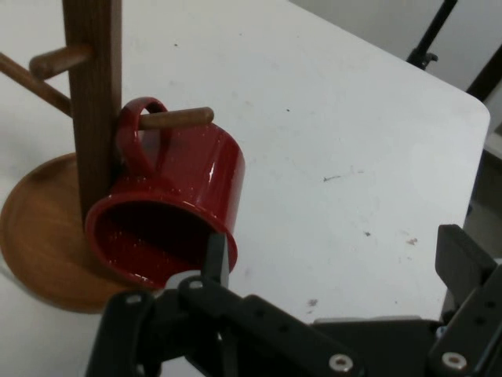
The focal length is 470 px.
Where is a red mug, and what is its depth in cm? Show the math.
Position in the image: (175, 194)
Edges: (116, 181), (235, 219)
Apparent size = √((235 - 116)² + (219 - 181)²) = 125 px
Real size ≈ 8.0 cm
Depth = focal length · real size / apparent size = 470 · 8.0 / 125 = 30.1 cm
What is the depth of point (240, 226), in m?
0.450
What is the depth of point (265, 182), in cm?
48.9
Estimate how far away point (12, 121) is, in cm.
45.2
